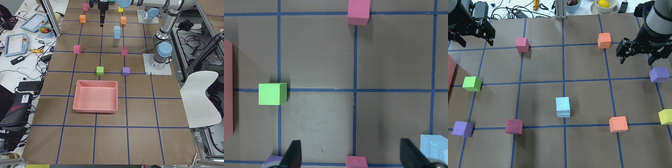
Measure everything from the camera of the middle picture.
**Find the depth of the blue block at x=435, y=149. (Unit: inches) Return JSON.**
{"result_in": 17.3}

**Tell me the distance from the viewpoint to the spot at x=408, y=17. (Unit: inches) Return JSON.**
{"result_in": 19.7}

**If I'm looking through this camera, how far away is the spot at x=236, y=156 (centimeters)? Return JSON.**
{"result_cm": 53.1}

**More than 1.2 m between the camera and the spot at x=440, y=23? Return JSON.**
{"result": false}

